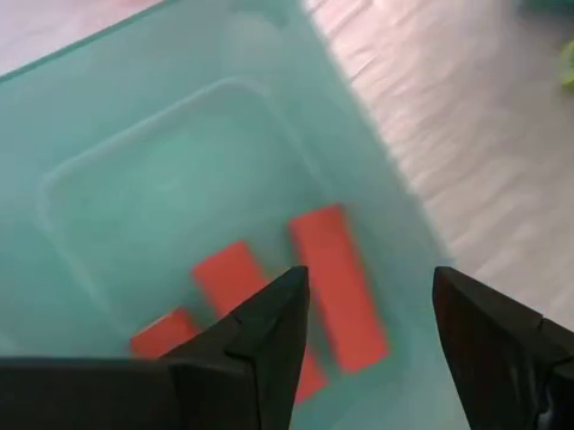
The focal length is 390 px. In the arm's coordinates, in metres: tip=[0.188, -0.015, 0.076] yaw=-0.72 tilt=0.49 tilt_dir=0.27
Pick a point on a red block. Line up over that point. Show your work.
Red block: pixel (322, 237)
Spot straight below the gripper: (298, 268)
Error right in the image ~ 0.004 m
Error up in the image ~ 0.015 m
Image right, in the arm's axes = (cos(yaw), sin(yaw)) = (cos(-0.72), sin(-0.72)) = (0.752, -0.659)
Image up, in the arm's axes = (-sin(yaw), cos(yaw)) = (0.659, 0.752)
Move = error right * image right + error up * image up = 0.004 * (0.752, -0.659) + 0.015 * (0.659, 0.752) = (0.013, 0.009) m
Target = tip + move = (0.188, -0.015) + (0.013, 0.009) = (0.201, -0.006) m
Length of the move = sqrt(0.013**2 + 0.009**2) = 0.016 m
Lined up before moving (within 0.02 m)? 0.016 < 0.02, so yes
